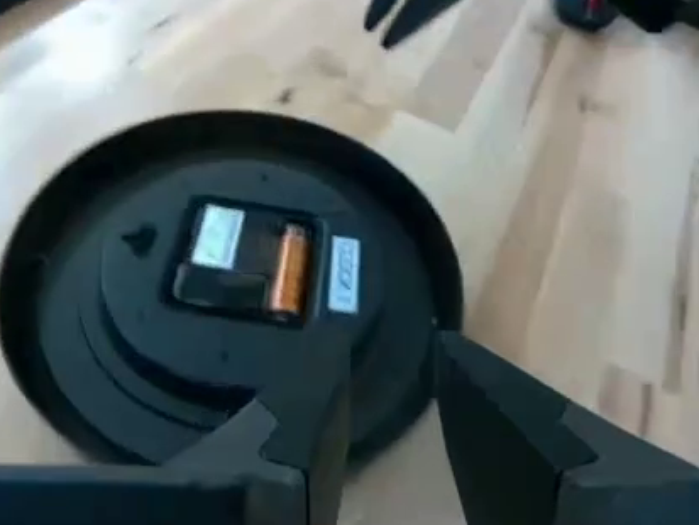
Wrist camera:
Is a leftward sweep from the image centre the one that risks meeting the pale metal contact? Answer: Yes
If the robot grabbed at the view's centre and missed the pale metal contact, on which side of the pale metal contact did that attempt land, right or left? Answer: Right
